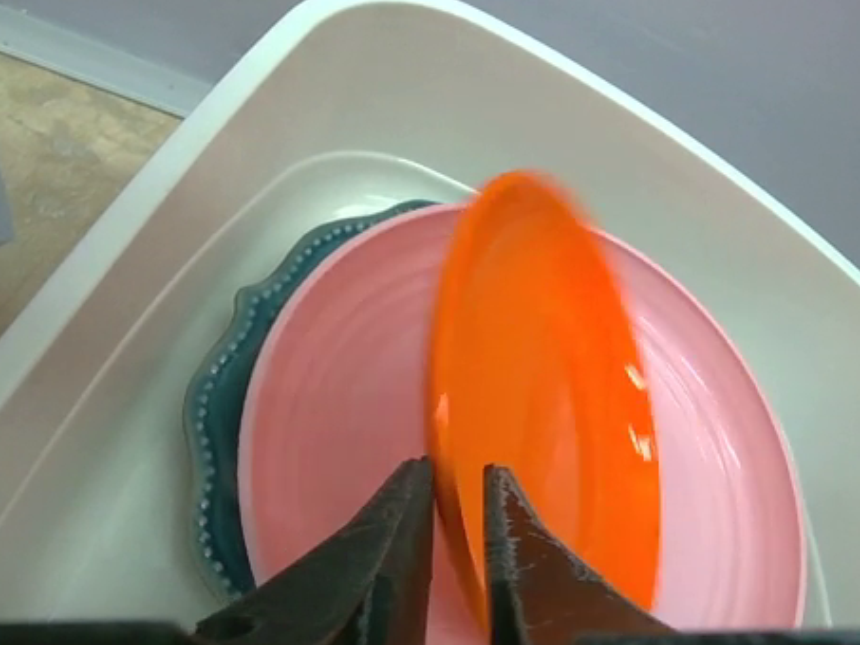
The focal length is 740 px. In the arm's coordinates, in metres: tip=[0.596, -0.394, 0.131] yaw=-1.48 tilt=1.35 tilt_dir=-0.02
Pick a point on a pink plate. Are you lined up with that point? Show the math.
Pink plate: pixel (335, 416)
Spot straight below the gripper: (455, 482)
Error right in the image ≈ -0.008 m
Error up in the image ≈ 0.041 m
Image right, in the arm's axes = (cos(yaw), sin(yaw)) = (cos(-1.48), sin(-1.48)) = (0.091, -0.996)
Image up, in the arm's axes = (-sin(yaw), cos(yaw)) = (0.996, 0.091)
Move = error right × image right + error up × image up = -0.008 × (0.091, -0.996) + 0.041 × (0.996, 0.091) = (0.040, 0.012) m
Target = tip + move = (0.596, -0.394) + (0.040, 0.012) = (0.636, -0.382) m
Distance to move = √(0.040² + 0.012²) = 0.042 m
Lined up (within 0.02 m)? 0.042 ≥ 0.02, so no
